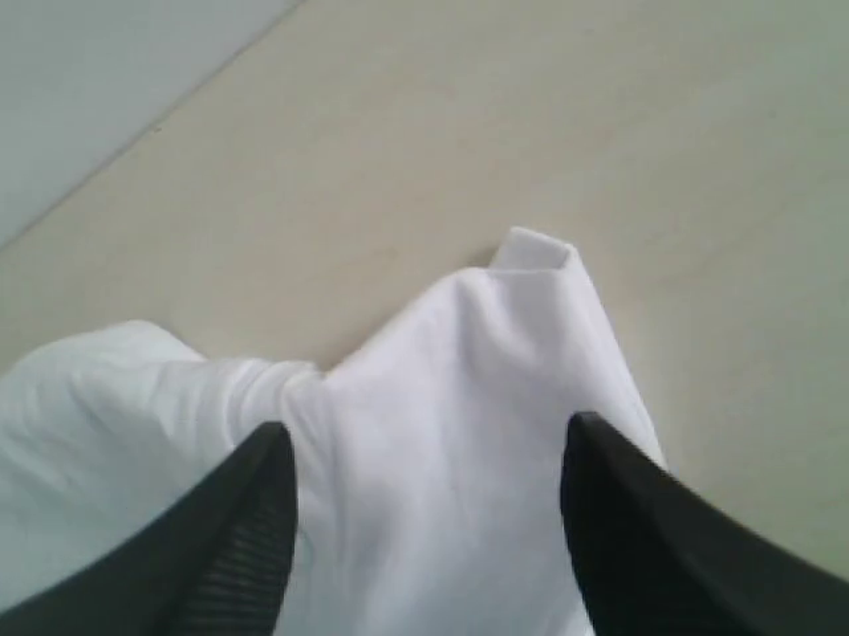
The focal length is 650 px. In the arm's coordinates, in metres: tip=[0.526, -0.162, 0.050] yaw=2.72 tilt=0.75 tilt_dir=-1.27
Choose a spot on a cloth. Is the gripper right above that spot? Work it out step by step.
Cloth: at (429, 440)
Where the gripper would land: (539, 456)
Error right in the picture ≈ -0.032 m
Error up in the picture ≈ 0.002 m
Picture right, in the arm's axes = (cos(yaw), sin(yaw)) = (cos(2.72), sin(2.72)) = (-0.912, 0.409)
Picture up, in the arm's axes = (-sin(yaw), cos(yaw)) = (-0.409, -0.912)
Move = error right * picture right + error up * picture up = -0.032 * (-0.912, 0.409) + 0.002 * (-0.409, -0.912) = (0.028, -0.015) m
Target = tip + move = (0.526, -0.162) + (0.028, -0.015) = (0.554, -0.177) m
Length of the move = sqrt(0.028^2 + (-0.015)^2) = 0.032 m
Lined up (within 0.02 m)? 0.032 >= 0.02, so no
